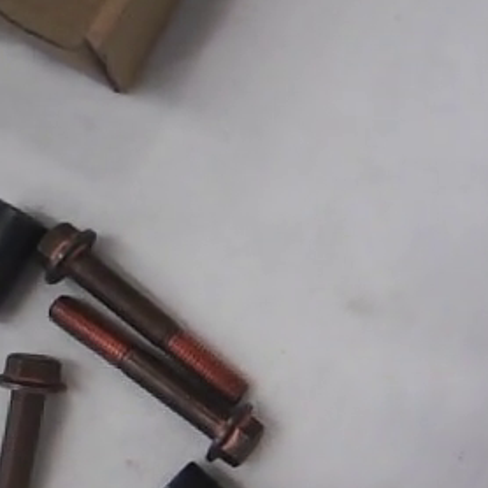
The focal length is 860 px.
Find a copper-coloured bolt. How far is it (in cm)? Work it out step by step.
Location: (236, 432)
Opposite edges: (80, 300), (250, 452)
Apparent size = √((250 − 80)² + (452 − 300)²) = 228 px
True size ≈ 7.0 cm
Distance = focal length × true size ÷ apparent size = 860 × 7.0 ÷ 228 = 26.4 cm
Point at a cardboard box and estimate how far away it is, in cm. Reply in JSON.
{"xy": [95, 7], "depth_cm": 24.0}
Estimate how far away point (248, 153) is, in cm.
26.7
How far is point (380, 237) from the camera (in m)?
0.265
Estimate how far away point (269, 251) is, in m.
0.265
